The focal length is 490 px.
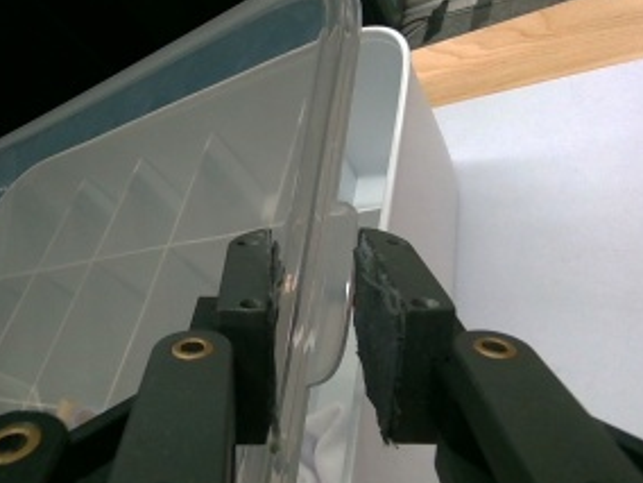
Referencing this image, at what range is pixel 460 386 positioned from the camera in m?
0.068

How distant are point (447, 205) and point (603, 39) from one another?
14.1cm

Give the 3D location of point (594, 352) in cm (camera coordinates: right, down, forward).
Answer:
(8.8, 3.6, 16.9)

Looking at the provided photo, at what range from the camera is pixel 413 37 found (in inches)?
60.62

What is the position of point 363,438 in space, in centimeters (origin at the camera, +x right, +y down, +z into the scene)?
(0.9, 4.3, 10.9)

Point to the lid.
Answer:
(136, 221)

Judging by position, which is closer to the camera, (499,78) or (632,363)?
(632,363)

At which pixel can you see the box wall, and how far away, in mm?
[413, 166], 164 mm

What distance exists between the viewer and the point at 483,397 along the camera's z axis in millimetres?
62

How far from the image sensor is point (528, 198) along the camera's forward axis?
0.700 feet

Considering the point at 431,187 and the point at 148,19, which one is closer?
the point at 431,187

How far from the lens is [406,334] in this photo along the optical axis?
0.245ft

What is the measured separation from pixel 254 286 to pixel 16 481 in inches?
1.68

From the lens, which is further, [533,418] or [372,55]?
[372,55]

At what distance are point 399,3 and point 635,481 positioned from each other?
1.668 meters

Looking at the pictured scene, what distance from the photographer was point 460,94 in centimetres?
29.5

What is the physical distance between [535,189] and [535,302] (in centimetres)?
5.3

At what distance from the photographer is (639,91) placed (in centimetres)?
21.6

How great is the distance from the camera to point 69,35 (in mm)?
917
